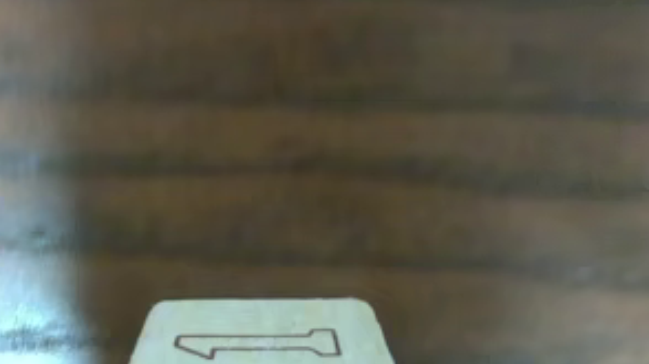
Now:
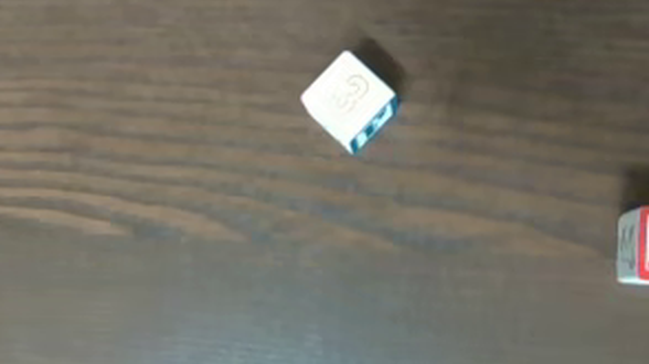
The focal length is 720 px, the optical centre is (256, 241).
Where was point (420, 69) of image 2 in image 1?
out of view
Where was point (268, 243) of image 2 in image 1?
out of view
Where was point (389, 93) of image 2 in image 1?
out of view
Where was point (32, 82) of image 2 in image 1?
out of view
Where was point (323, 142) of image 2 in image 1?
out of view
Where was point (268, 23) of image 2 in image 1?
out of view
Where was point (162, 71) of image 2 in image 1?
out of view
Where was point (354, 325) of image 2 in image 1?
out of view
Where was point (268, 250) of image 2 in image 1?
out of view
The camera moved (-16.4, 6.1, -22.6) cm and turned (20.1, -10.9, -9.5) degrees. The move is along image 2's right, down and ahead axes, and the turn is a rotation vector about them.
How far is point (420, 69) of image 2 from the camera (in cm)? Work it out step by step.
Match in image 1: out of view, so can't triangulate
Depth ≈ 33.9 cm
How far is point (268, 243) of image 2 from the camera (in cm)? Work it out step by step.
Match in image 1: out of view, so can't triangulate
Depth ≈ 34.9 cm
